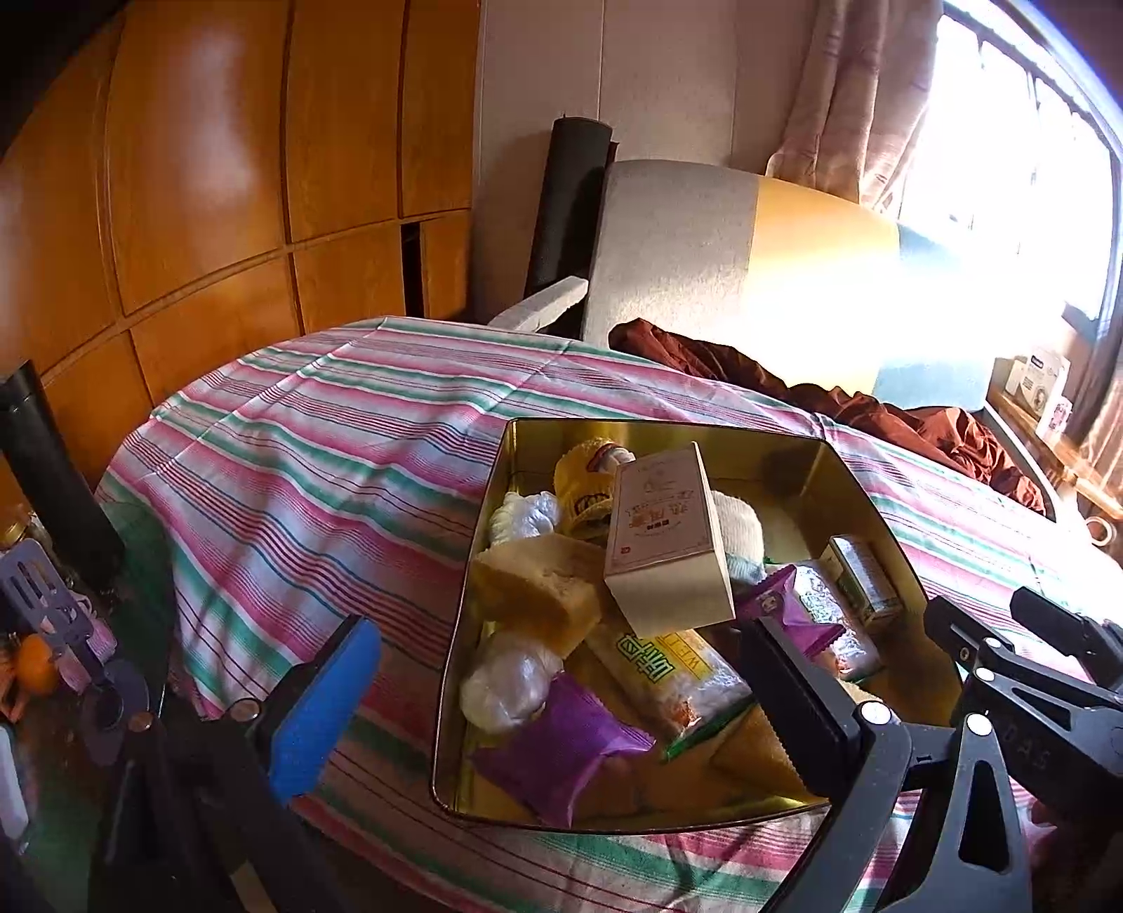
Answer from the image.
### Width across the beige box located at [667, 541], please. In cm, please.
~5.3 cm

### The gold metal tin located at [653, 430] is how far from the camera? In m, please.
~0.329 m

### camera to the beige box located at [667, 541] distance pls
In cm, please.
~18.4 cm

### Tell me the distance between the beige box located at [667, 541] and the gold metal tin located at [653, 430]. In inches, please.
~6.4 in

